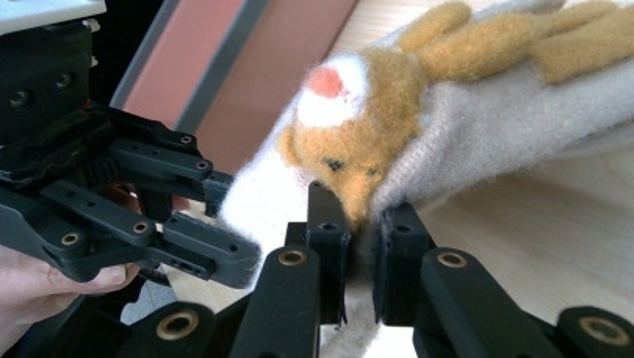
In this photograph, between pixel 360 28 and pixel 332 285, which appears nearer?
pixel 332 285

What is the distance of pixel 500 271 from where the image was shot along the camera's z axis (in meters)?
0.159

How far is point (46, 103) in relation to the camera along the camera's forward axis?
0.149 metres

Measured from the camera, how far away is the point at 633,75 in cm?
8.9

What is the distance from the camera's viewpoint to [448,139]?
9.0 centimetres

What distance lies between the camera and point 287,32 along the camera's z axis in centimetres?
25.9

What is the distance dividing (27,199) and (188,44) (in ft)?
1.009

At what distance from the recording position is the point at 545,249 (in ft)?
0.493

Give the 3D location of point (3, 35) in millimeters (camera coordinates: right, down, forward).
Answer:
(-127, -58, 137)

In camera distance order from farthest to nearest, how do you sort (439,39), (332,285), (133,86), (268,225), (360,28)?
(133,86) → (360,28) → (268,225) → (439,39) → (332,285)

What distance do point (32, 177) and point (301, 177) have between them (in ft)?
0.376

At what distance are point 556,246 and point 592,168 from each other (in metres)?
0.038

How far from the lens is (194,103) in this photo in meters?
0.233

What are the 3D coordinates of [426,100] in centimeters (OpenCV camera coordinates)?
(3.0, -2.1, 9.3)

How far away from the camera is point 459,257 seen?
67mm

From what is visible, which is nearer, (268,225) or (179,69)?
(268,225)

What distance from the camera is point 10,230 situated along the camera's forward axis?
0.130m

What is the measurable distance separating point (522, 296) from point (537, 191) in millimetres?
49

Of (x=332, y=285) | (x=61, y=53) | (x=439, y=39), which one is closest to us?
(x=332, y=285)

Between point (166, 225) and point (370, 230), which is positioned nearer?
point (370, 230)

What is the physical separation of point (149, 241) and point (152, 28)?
0.318 m

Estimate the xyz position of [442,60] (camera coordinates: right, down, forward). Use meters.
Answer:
(0.034, -0.033, 0.093)

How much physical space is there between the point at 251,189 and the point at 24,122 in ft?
0.345
